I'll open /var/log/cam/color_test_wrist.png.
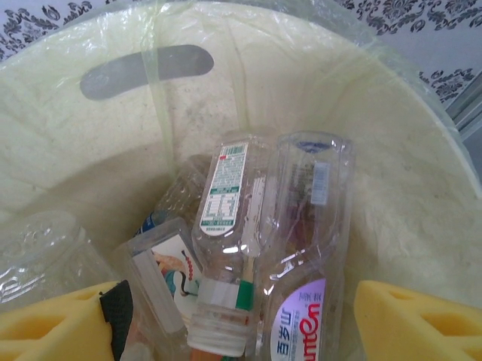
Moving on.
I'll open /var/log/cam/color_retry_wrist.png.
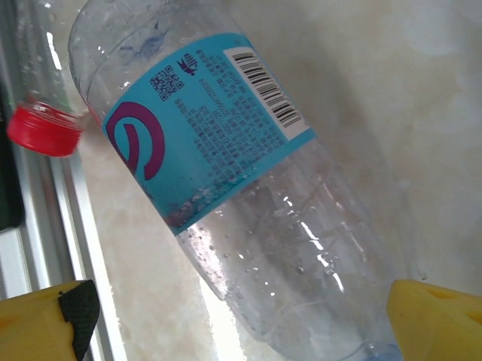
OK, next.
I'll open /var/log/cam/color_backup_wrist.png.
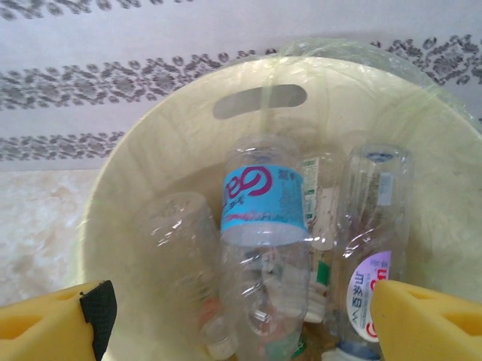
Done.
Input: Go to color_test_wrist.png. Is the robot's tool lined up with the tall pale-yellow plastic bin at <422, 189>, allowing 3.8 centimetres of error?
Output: nope
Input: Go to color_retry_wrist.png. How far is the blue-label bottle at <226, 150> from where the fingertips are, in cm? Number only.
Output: 4.6
